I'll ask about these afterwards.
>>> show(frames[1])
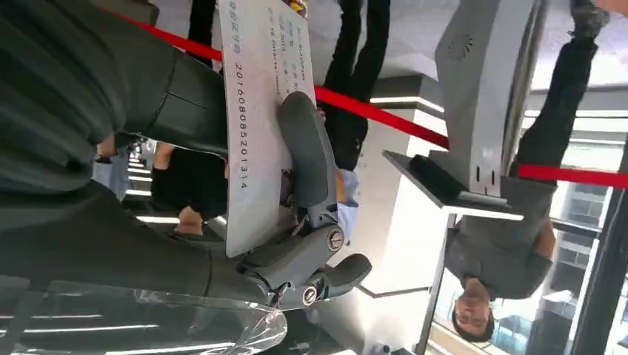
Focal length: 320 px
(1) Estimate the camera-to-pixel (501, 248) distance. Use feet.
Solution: around 5.5 ft
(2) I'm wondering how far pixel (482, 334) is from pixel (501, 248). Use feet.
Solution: around 1.5 ft
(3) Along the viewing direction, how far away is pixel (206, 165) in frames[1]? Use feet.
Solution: around 5.7 ft
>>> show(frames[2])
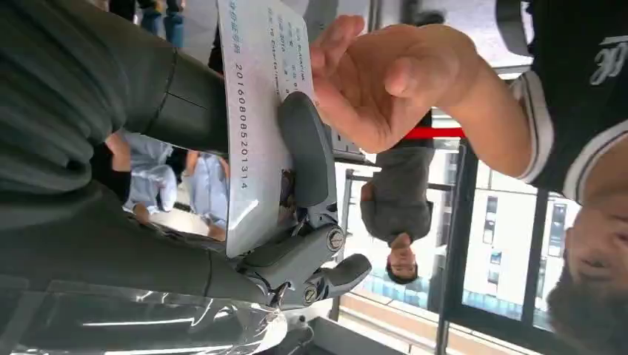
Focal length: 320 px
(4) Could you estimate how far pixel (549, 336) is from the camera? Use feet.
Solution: around 8.9 ft
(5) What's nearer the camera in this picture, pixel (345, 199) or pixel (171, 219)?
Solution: pixel (345, 199)
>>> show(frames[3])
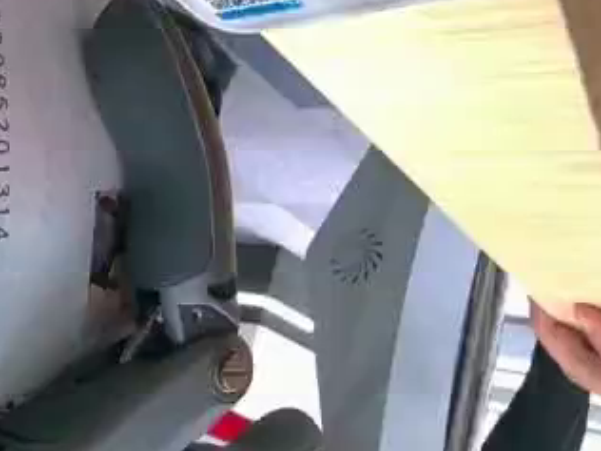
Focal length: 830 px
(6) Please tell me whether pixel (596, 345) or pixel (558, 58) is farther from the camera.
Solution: pixel (596, 345)
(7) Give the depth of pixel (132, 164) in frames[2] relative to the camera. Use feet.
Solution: around 6.9 ft
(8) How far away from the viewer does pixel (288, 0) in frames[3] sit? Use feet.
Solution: around 0.6 ft
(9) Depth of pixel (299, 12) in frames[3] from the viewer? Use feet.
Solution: around 0.6 ft
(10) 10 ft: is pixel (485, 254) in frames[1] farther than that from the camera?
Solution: no
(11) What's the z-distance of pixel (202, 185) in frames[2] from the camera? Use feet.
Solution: around 6.1 ft
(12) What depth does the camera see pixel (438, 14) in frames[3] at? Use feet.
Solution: around 0.7 ft
